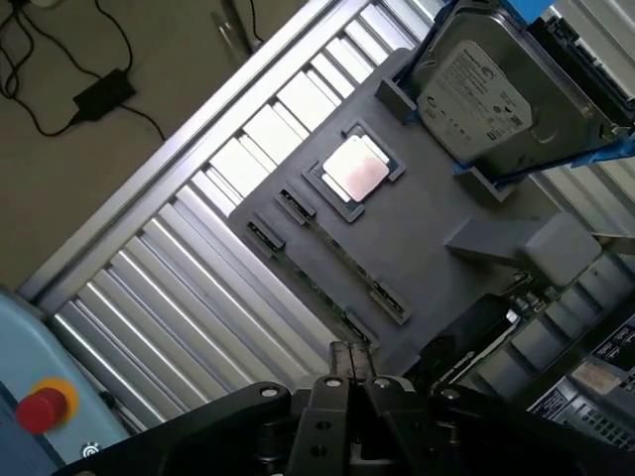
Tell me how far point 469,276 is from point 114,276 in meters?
0.30

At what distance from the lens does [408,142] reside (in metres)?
0.32

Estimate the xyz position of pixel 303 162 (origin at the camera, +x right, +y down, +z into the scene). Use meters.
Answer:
(-0.011, -0.067, 0.323)

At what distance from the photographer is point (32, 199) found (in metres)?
1.20

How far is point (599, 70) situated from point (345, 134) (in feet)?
0.57

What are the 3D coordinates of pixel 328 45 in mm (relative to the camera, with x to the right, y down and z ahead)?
(10, -167, 327)

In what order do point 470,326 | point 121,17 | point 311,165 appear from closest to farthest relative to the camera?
point 470,326, point 311,165, point 121,17

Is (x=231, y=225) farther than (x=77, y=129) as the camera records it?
No

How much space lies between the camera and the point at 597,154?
192 mm

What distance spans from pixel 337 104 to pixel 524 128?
15.9 centimetres

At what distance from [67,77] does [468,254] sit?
135.4 cm

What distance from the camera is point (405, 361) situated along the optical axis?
11.88 inches

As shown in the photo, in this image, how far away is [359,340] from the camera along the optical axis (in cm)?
32.0

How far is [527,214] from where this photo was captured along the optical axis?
0.32 metres

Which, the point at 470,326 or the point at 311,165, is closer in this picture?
the point at 470,326

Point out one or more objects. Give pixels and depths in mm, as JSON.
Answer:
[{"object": "worktop", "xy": [260, 127], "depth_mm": 329}, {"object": "ram", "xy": [342, 256], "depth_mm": 321}, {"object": "silver chip", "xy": [355, 169], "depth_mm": 309}, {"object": "hard drive", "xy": [477, 93], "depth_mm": 226}, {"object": "gray tray", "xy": [427, 228], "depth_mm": 324}]

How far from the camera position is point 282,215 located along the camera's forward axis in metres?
0.33

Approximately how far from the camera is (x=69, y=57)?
118.3 centimetres
